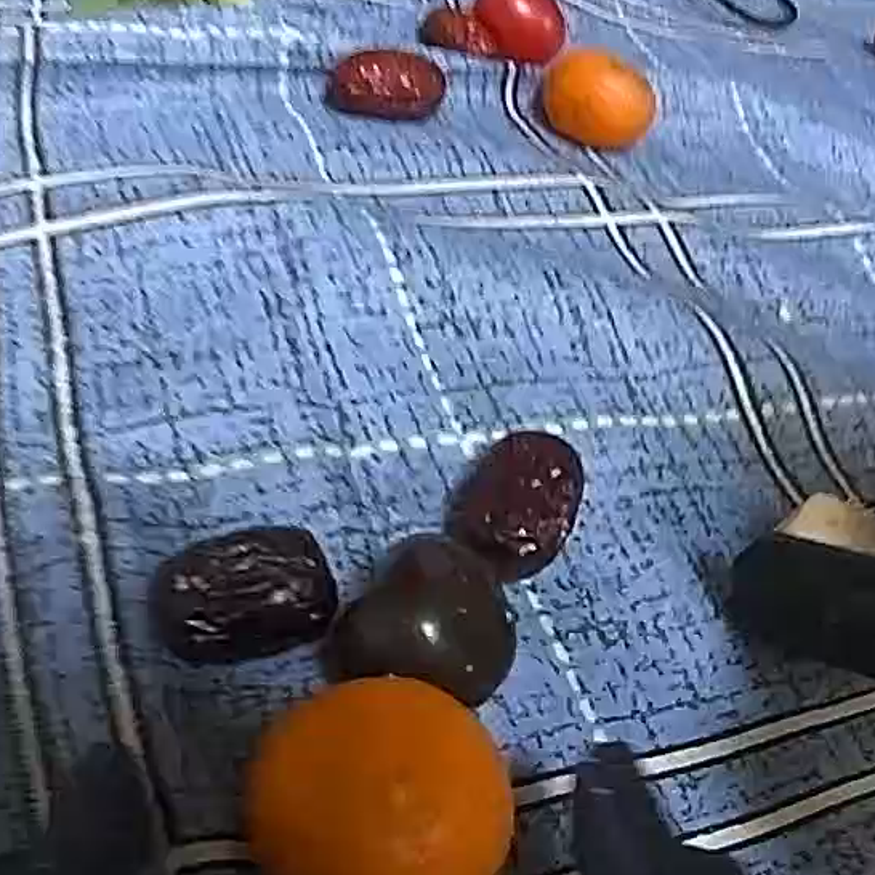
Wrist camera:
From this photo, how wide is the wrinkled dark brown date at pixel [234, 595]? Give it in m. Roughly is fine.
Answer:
Looks like 0.02 m.
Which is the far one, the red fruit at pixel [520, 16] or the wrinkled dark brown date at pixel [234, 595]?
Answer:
The red fruit sits farther back.
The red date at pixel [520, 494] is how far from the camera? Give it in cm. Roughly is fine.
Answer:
16 cm from the camera.
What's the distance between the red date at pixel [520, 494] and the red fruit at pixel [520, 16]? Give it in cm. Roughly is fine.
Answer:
About 20 cm, straight-line.
